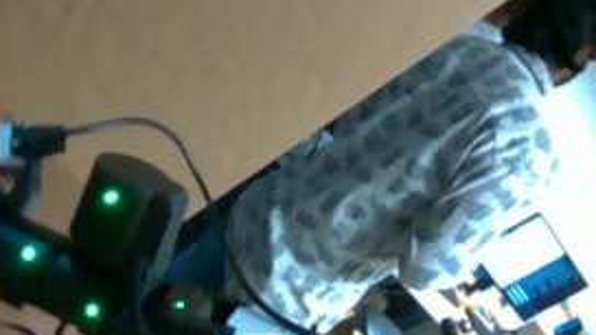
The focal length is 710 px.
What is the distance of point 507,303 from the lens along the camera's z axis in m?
3.412

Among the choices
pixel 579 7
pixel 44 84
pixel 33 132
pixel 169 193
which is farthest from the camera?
pixel 579 7

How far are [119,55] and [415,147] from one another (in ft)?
1.900

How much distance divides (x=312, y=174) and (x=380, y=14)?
0.514 metres

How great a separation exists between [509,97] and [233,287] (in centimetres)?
66.3

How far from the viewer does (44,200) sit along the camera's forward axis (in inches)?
36.11

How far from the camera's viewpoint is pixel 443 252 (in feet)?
4.189

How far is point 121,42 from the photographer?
0.917m

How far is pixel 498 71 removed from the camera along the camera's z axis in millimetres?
1282

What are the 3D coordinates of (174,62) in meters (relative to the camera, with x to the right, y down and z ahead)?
(-0.165, -0.140, 0.937)

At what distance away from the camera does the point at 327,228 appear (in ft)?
4.443

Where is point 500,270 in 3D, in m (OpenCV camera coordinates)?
(0.942, 0.478, 3.376)

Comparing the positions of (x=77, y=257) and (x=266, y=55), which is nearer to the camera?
(x=77, y=257)

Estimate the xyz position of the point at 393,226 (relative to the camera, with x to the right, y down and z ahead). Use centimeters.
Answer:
(17.5, 10.9, 133.2)

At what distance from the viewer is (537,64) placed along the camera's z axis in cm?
132.3

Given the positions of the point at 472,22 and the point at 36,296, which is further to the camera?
the point at 472,22

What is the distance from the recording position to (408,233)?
1329mm

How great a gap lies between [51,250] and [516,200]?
933mm

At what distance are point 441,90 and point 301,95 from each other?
41.1 centimetres

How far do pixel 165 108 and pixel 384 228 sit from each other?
53.7cm

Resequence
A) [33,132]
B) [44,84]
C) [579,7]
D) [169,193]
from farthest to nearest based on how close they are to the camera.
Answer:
[579,7]
[44,84]
[33,132]
[169,193]

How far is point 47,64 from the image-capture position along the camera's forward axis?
36.42 inches
